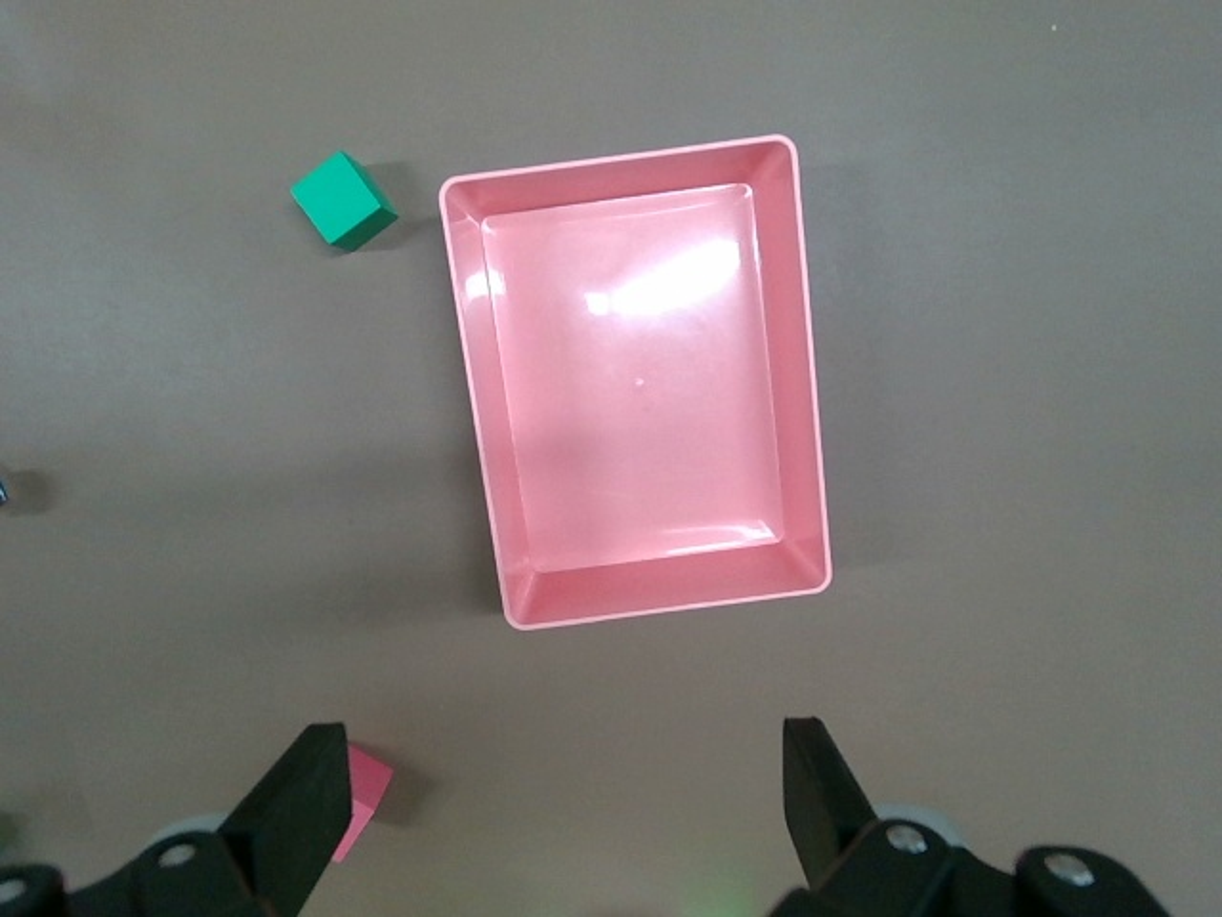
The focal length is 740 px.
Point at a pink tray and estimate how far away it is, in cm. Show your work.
Location: (802, 383)
Edges: (615, 156), (673, 609)
Size in the image = sqrt((673 - 615)^2 + (609 - 156)^2) = 457 px
True size ≈ 32.3 cm
Depth = focal length * true size / size in the image = 740 * 32.3 / 457 = 52.3 cm
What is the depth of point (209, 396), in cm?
60.8
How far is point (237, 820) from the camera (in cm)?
11.5
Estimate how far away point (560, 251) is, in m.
0.59
